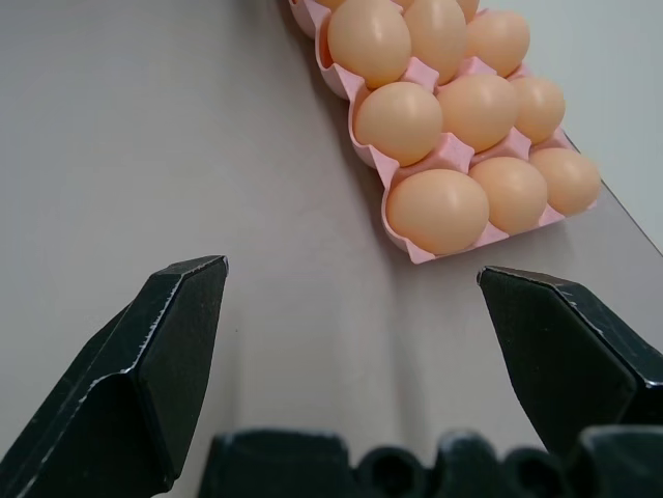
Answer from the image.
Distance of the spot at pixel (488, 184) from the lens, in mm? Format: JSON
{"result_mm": 196}
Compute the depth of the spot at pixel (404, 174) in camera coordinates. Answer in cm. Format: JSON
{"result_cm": 19}
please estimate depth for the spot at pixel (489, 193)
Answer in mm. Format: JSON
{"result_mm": 194}
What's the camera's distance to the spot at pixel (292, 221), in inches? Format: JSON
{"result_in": 8}
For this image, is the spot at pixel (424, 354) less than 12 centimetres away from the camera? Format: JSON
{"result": false}
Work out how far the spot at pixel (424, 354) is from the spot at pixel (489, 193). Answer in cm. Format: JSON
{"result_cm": 8}
